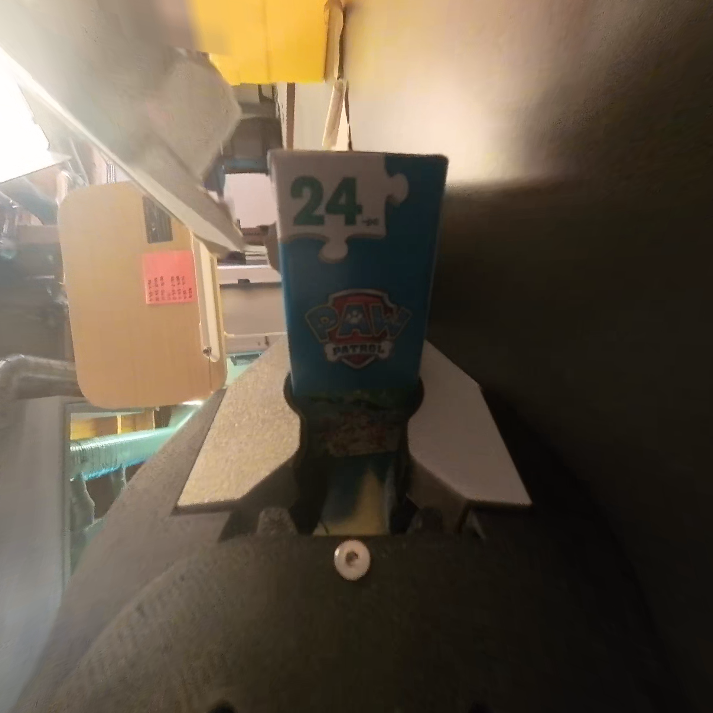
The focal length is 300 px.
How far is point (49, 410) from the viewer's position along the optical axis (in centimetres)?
230.1

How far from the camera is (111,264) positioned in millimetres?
459

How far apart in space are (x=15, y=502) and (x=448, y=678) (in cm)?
340.7

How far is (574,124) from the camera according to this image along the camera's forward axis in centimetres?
6.3

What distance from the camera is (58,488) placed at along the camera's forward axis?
223.7 cm

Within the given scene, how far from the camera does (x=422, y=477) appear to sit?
70 millimetres

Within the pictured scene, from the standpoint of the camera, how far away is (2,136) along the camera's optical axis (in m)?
0.611

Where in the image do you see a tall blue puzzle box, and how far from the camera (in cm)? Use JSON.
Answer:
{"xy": [362, 270], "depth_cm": 7.3}

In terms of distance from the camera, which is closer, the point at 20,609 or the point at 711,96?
the point at 711,96

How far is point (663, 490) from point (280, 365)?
0.320 ft

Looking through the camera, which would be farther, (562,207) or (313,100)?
(313,100)

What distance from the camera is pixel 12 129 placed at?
0.621 meters

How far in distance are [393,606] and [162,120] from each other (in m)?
0.173

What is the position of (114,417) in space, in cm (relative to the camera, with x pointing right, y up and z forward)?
(-337.2, -85.8, 417.6)

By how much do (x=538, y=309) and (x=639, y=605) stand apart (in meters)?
0.059

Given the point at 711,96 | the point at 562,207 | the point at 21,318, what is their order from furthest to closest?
the point at 21,318, the point at 562,207, the point at 711,96

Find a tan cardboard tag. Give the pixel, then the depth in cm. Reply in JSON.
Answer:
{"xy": [131, 293], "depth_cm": 46.0}

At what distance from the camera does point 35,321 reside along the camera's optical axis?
2746mm

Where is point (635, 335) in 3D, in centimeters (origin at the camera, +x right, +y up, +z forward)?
(5.2, 0.4, 5.6)
